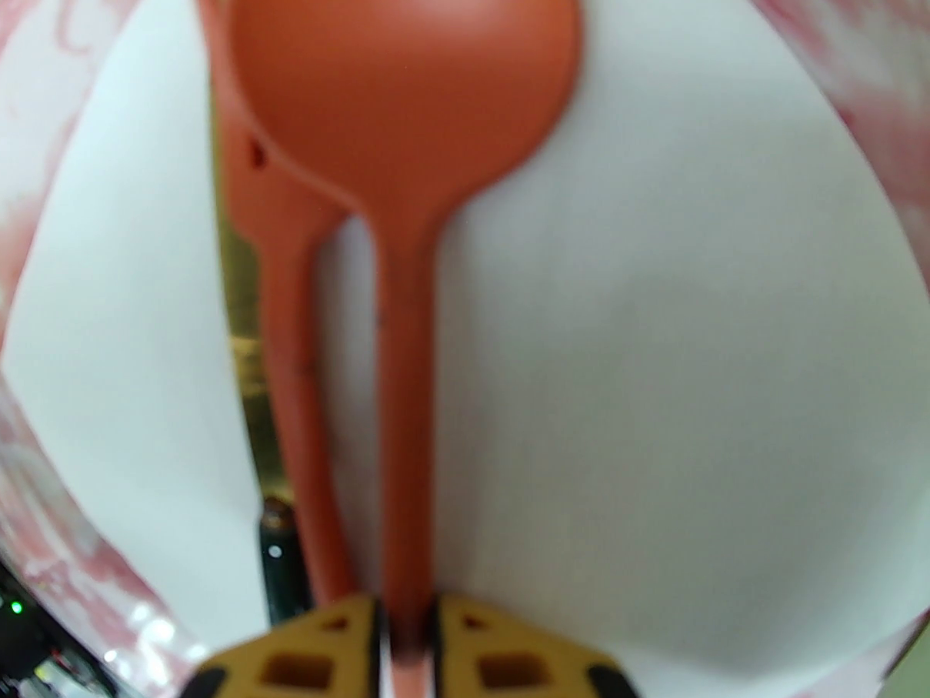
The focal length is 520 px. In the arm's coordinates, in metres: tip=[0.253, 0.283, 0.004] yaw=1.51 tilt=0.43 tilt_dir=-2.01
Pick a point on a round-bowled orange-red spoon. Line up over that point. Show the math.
Round-bowled orange-red spoon: at (399, 82)
Where the gripper would land: (419, 623)
Error right in the picture ~ 0.002 m
Error up in the picture ~ 0.089 m
Picture right, in the arm's axes = (cos(yaw), sin(yaw)) = (cos(1.51), sin(1.51)) = (0.061, 0.998)
Picture up, in the arm's axes = (-sin(yaw), cos(yaw)) = (-0.998, 0.061)
Move = error right * picture right + error up * picture up = 0.002 * (0.061, 0.998) + 0.089 * (-0.998, 0.061) = (-0.089, 0.007) m
New position = tip + move = (0.253, 0.283) + (-0.089, 0.007) = (0.164, 0.290) m
Distance to move = sqrt((-0.089)**2 + 0.007**2) = 0.089 m
Already lined up (within 0.02 m)? 0.089 >= 0.02, so no
